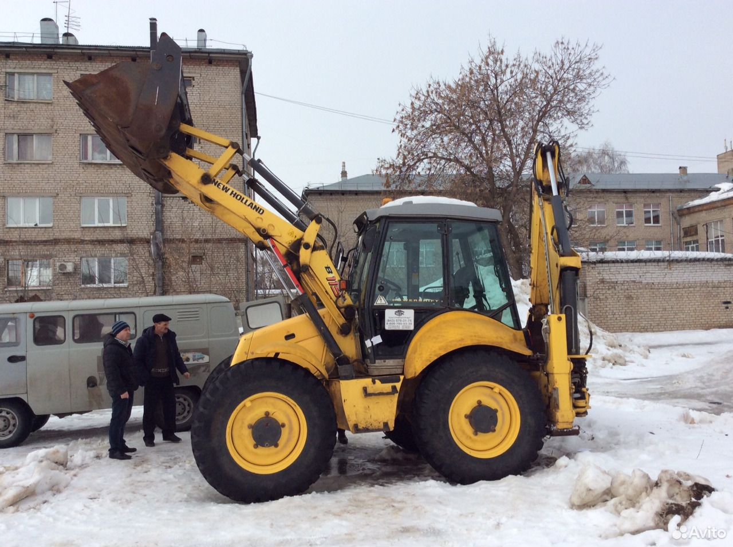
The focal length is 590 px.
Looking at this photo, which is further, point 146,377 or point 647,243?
point 647,243

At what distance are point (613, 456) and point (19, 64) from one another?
89.9ft

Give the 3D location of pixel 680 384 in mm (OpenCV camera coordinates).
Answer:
(6492, 2290, 12273)

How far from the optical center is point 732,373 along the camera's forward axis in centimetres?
1288

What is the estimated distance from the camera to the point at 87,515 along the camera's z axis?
484 centimetres

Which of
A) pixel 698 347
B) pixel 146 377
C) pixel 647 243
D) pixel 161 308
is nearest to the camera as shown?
pixel 146 377

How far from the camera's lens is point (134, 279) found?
2414cm

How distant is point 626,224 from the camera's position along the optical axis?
44.1 meters

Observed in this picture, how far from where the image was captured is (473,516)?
4461 millimetres

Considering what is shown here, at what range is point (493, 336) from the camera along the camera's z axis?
5621 millimetres

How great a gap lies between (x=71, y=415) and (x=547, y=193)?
9.11 m

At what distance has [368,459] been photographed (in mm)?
6781

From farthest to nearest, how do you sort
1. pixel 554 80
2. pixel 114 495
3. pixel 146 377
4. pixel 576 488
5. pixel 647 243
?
pixel 647 243
pixel 554 80
pixel 146 377
pixel 114 495
pixel 576 488

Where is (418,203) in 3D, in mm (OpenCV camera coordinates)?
(521, -692, 5910)

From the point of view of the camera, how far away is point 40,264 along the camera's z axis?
2431cm

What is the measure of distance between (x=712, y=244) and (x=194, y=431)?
42.2 metres

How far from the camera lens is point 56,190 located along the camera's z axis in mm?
24625

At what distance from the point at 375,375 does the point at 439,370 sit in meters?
0.59

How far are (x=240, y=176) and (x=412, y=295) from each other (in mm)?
2146

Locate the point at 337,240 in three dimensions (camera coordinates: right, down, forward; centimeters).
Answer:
(-32, -37, 663)

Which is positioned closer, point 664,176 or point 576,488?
point 576,488

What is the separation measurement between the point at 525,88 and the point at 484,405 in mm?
18201

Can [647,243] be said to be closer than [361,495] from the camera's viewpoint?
No
